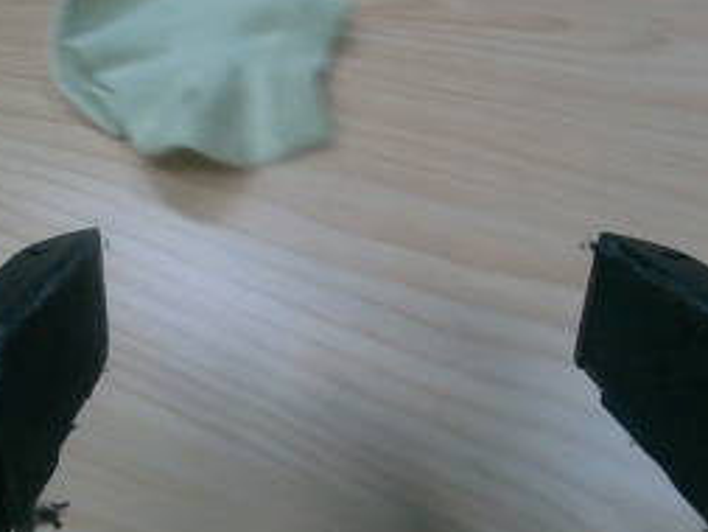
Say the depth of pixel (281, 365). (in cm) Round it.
16
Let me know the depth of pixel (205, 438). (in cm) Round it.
14
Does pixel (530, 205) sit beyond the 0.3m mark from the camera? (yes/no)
No.
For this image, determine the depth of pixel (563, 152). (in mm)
193
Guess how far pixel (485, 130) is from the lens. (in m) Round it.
0.20
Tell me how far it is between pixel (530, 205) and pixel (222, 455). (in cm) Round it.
11
